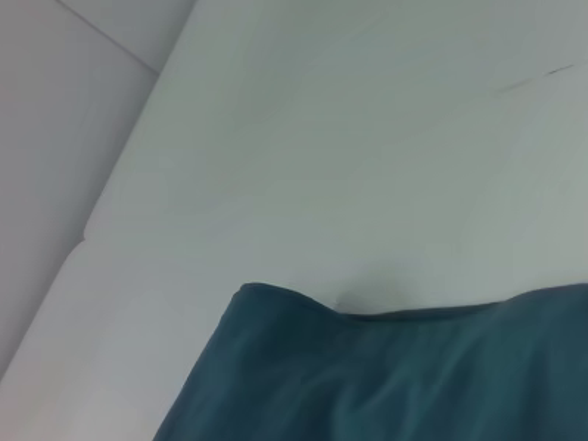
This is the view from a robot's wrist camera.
1. Depth to the spot at pixel (519, 83), please. A rough figure will do.
approx. 468 millimetres
2. Depth to the spot at pixel (392, 406), please. A rough figure will do.
approx. 389 millimetres
3. Depth to the spot at pixel (44, 204), please. A rough figure will do.
approx. 977 millimetres
4. Depth to the spot at pixel (280, 73), please. A rough figure will do.
approx. 744 millimetres
5. Depth to the spot at pixel (435, 19), please. A rough figure will do.
approx. 579 millimetres
